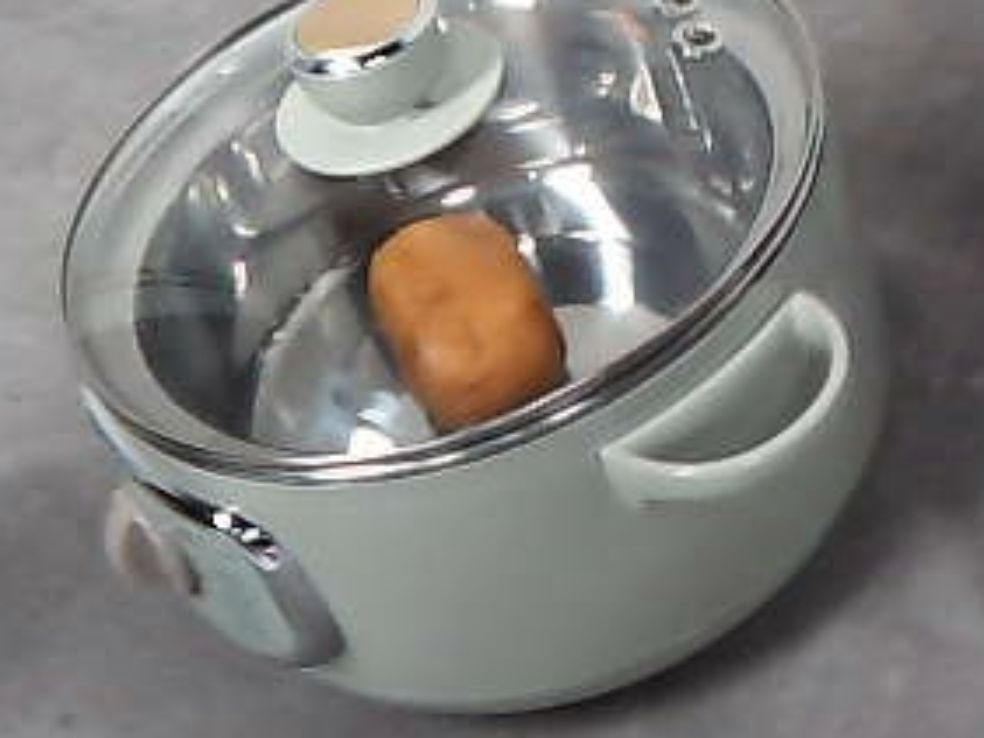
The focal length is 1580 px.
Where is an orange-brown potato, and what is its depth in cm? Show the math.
Position in the image: (463, 320)
Opposite edges: (393, 349), (534, 279)
Apparent span = sqrt((534 - 393)**2 + (349 - 279)**2) = 157 px
Actual span ~ 5.0 cm
Distance from the camera = focal length * actual span / apparent span = 1580 * 5.0 / 157 = 50.3 cm
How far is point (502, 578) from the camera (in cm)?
41.9
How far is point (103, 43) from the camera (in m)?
0.866
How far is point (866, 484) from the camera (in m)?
0.516
